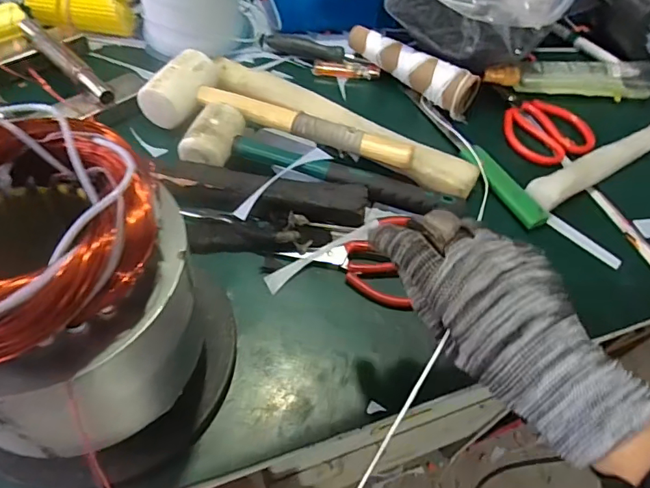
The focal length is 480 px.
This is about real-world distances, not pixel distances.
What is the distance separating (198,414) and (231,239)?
158mm

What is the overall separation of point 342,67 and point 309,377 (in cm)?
41.1

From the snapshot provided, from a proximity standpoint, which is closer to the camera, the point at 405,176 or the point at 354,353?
the point at 354,353

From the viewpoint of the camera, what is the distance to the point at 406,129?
0.568 metres

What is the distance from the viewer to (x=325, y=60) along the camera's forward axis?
0.625 metres

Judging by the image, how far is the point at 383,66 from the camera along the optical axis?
1.951 feet

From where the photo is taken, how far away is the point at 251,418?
0.365m

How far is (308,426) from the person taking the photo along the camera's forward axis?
0.362 m

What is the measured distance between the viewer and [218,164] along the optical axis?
48.0cm

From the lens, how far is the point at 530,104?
0.578m

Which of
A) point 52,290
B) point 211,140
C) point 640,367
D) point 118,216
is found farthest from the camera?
point 640,367

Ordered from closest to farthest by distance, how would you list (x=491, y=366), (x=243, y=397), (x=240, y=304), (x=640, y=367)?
(x=491, y=366) → (x=243, y=397) → (x=240, y=304) → (x=640, y=367)

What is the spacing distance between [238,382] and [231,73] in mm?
361

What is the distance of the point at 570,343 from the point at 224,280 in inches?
10.83

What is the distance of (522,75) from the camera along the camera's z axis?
60.7 centimetres

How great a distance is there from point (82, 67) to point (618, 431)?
57.3 cm

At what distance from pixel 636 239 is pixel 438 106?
25.5 centimetres

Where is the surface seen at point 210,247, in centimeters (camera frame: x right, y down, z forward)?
(-10.4, 0.3, 43.4)

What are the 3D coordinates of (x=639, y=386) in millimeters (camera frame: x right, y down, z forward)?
(158, 72, 241)

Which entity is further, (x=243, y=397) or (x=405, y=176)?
(x=405, y=176)

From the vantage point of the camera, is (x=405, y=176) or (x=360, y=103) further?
(x=360, y=103)

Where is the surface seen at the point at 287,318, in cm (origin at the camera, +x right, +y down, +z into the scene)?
(-3.2, 6.4, 41.0)

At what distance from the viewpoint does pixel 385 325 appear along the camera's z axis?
0.410 m
